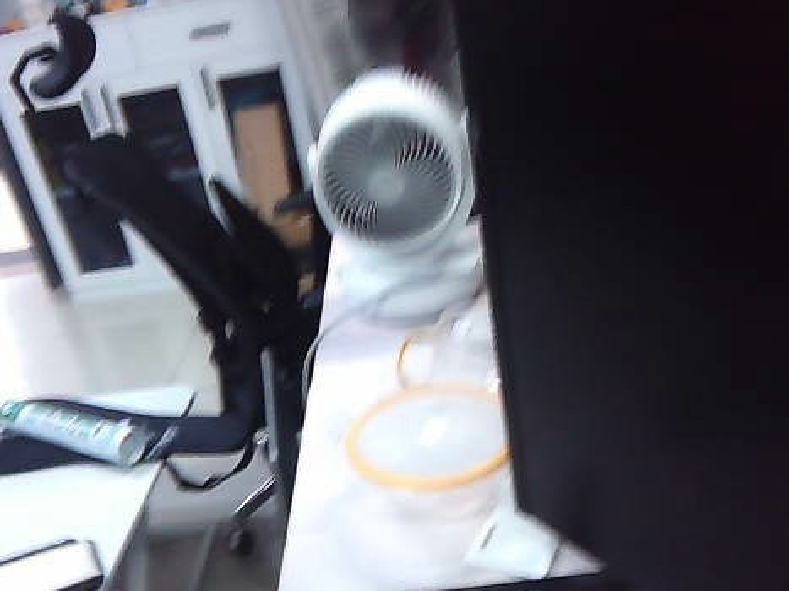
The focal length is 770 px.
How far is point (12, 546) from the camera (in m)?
1.328
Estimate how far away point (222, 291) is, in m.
1.517
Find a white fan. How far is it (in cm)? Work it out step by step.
Pixel: (394, 189)
Endpoints: (381, 70), (407, 318)
Span in the image = √((407 - 381)² + (318 - 70)²) = 249 px
Real span ≈ 33.9 cm
Depth = focal length · real span / span in the image = 770 · 33.9 / 249 = 104.8 cm
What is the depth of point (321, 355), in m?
1.027
